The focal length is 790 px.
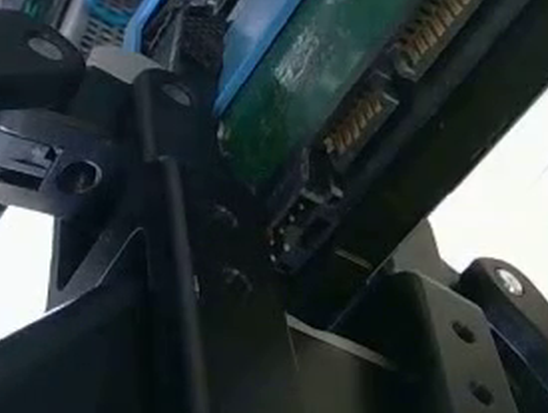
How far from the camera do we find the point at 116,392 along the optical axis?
7.3 cm

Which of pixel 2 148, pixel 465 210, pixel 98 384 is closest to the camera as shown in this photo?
pixel 98 384

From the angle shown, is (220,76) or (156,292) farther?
(220,76)

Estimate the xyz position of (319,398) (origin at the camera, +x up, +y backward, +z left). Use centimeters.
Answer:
(-2.0, -8.7, -0.5)

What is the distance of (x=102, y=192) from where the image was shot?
0.349ft

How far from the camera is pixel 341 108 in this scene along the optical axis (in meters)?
0.104

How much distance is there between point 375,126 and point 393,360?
29 millimetres

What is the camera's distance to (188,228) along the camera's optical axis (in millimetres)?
85

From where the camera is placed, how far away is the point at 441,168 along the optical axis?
10.1 centimetres

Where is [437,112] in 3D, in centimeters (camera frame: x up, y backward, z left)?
(1.1, -9.6, -2.0)

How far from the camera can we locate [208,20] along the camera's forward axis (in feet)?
0.471

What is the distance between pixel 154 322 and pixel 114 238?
24 mm

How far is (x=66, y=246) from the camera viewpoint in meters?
0.107

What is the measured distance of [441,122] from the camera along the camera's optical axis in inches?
3.82

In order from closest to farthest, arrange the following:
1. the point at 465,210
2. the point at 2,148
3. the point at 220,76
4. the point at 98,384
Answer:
the point at 98,384 < the point at 2,148 < the point at 220,76 < the point at 465,210

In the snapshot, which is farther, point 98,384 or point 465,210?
point 465,210

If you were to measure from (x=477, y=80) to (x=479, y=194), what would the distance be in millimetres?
433

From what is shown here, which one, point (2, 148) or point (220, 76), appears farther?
point (220, 76)

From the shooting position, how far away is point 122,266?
0.308 feet

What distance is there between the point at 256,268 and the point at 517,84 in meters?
0.038

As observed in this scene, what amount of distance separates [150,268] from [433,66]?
41 millimetres

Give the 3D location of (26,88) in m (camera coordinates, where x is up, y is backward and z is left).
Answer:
(0.015, -0.096, 0.031)

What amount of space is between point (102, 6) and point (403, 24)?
0.781ft
